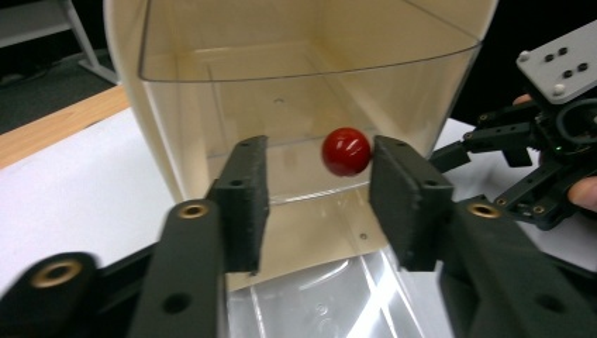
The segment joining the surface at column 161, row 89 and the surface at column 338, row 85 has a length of 5.8 cm.
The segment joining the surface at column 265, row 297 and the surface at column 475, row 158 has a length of 25.2 cm.
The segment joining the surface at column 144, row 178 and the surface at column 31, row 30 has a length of 185.3 cm.
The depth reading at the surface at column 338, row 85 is 10.7 cm.
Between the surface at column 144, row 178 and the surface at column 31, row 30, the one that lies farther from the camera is the surface at column 31, row 30.
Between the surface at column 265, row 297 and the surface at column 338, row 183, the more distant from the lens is the surface at column 265, row 297.
